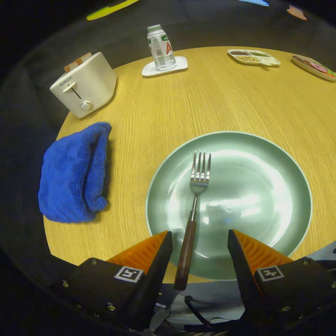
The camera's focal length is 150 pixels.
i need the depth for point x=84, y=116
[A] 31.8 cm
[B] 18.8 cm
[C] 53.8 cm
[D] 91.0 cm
A

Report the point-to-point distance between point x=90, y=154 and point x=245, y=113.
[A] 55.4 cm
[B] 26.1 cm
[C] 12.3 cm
B

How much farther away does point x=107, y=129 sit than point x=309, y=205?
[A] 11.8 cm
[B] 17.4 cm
A

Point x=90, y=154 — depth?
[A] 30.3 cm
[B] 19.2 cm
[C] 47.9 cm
B

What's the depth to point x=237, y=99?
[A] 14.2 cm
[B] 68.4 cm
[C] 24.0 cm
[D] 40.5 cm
C

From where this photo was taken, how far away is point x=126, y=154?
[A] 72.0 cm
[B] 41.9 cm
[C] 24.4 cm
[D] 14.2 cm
C

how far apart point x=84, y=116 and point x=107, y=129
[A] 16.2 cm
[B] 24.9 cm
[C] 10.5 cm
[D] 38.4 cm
A

